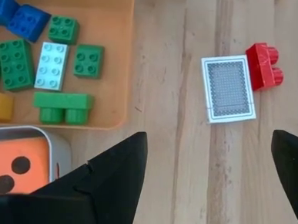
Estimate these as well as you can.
Aligning the claw with the orange die at 3,170 in the gripper's frame takes 19 centimetres to the left and 9 centimetres down.
In the gripper's forward direction, the gap from the tips to the brick at 265,65 measures 24 centimetres.
For alignment with the brick at 265,65, the direction of travel is right.
The pack at 228,89 sits 24 centimetres from the gripper's fingertips.
Looking down the gripper's axis, the fingertips are behind the orange die at 3,170 by 10 centimetres.
